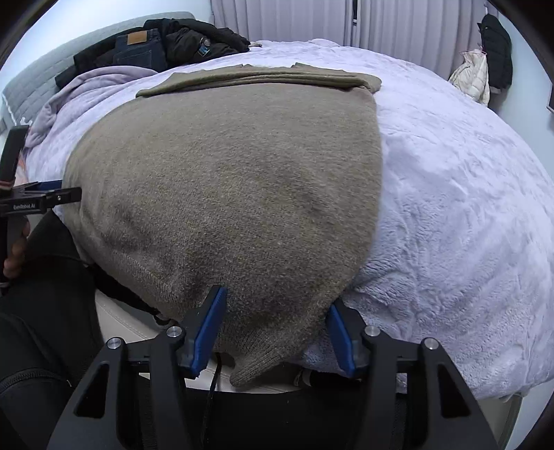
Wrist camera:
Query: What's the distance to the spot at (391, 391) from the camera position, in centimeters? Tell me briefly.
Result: Measured from the camera, the spot at (391, 391) is 4.2 cm away.
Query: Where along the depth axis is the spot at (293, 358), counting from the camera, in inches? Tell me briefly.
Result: The spot at (293, 358) is at a depth of 4.3 in.
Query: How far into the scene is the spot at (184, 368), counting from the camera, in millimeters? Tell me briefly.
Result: The spot at (184, 368) is at a depth of 57 mm.
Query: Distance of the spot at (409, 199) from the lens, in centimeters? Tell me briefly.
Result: Relative to the camera, the spot at (409, 199) sits at a depth of 10.4 cm.
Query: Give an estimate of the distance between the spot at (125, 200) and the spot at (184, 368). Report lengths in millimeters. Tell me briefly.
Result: The distance from the spot at (125, 200) to the spot at (184, 368) is 132 mm.
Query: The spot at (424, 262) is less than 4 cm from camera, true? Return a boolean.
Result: false
